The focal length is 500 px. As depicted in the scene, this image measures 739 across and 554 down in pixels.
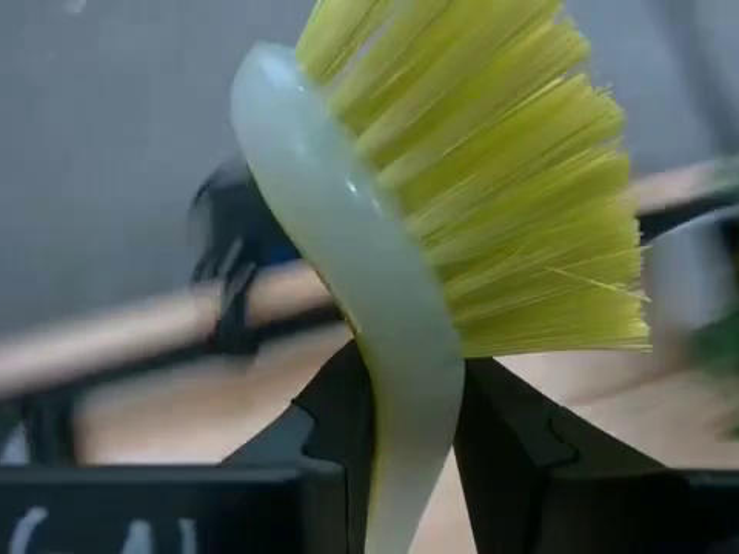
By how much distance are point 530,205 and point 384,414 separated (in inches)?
1.79

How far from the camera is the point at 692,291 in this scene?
0.338m

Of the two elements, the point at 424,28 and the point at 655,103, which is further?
the point at 655,103

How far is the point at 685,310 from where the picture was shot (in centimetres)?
34.0

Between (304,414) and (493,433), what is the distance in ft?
0.091

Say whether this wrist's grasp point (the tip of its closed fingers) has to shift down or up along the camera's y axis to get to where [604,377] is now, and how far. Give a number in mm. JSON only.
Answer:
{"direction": "down", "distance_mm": 48}

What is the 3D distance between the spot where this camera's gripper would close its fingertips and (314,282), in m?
0.213

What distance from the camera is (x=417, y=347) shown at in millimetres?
88

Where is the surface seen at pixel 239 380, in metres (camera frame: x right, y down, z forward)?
(-0.081, 0.065, 0.310)

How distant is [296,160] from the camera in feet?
0.271

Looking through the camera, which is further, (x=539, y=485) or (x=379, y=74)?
(x=379, y=74)

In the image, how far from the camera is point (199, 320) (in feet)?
0.977

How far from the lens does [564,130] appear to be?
8.1 cm

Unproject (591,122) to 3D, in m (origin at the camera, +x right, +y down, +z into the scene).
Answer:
(0.036, -0.025, 0.080)

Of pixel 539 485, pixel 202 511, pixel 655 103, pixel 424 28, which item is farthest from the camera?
pixel 655 103

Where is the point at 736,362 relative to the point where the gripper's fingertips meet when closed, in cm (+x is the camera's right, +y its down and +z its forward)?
(17.9, 2.4, 14.4)

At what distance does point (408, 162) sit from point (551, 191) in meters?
0.024

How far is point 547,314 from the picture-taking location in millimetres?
88

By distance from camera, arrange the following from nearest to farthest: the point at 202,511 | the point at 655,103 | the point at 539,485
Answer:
the point at 202,511 < the point at 539,485 < the point at 655,103

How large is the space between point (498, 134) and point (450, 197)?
13 millimetres

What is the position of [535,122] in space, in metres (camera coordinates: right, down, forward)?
(0.027, -0.025, 0.081)

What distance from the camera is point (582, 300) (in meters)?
0.087

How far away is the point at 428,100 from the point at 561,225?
1.20 inches

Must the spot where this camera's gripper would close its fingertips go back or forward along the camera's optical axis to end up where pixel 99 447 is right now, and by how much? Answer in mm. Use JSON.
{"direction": "forward", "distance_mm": 188}

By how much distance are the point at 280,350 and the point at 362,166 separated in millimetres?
247

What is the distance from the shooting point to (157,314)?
301 millimetres
